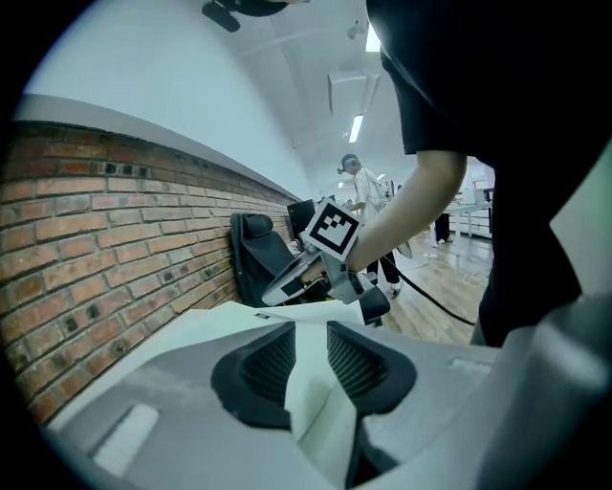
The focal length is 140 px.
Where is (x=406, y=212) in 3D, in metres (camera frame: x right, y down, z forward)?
(0.144, -0.056, 0.188)

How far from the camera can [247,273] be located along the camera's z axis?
725 millimetres

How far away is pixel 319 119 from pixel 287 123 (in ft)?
1.984

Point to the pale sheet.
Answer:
[253,320]

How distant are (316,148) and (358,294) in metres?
3.865

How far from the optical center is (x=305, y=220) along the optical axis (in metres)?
1.708

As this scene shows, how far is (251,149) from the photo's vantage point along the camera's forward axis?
0.891m

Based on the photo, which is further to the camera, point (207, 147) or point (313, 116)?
point (313, 116)

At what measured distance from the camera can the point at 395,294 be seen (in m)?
1.476

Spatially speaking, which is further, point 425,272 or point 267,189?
point 425,272

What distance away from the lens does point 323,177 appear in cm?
421.4

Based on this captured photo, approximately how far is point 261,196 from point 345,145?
314.5 centimetres

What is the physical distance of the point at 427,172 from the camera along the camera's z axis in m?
0.165

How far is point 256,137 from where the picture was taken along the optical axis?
100.1 centimetres

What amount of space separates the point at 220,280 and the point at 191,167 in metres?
0.599

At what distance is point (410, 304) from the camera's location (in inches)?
48.67

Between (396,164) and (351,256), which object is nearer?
(351,256)

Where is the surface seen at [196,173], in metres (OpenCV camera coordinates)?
(-0.579, -0.393, 0.578)
